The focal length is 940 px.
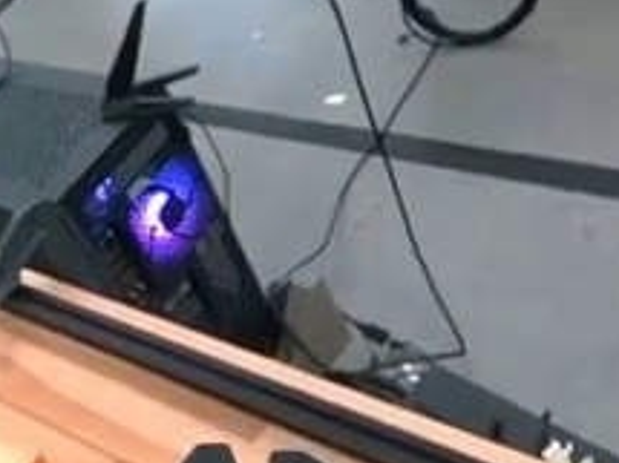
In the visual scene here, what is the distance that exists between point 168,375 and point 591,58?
1.611m

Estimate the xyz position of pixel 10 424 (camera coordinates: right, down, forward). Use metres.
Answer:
(-0.207, 0.133, 0.621)

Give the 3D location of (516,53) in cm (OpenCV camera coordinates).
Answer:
(41.6, -36.4, 211.0)

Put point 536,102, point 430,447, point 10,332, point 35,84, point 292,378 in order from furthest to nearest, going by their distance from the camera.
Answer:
1. point 536,102
2. point 35,84
3. point 10,332
4. point 292,378
5. point 430,447

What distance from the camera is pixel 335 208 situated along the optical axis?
192.8 cm

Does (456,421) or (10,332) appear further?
(456,421)

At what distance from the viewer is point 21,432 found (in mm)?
612

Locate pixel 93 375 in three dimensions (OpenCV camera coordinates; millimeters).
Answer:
(-149, 99, 632)

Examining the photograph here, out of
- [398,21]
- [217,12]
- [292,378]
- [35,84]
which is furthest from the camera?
[217,12]

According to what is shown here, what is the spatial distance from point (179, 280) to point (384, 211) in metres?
0.679

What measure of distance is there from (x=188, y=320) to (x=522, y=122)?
0.908 m

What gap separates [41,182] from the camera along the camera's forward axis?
3.673 feet

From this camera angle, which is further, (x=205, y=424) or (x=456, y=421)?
(x=456, y=421)

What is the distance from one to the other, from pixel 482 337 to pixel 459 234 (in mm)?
250

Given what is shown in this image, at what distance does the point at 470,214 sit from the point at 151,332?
124.8 centimetres

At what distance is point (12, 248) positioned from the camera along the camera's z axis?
2.283 feet

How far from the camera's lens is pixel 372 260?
1.798 metres

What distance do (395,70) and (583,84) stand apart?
1.339 feet

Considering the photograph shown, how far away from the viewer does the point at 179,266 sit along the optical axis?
127.2 centimetres

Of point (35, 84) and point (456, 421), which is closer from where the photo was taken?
point (456, 421)

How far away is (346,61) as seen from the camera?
227.6 centimetres

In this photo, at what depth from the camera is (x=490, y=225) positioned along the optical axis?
1778 millimetres

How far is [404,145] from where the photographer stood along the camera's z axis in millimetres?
2004
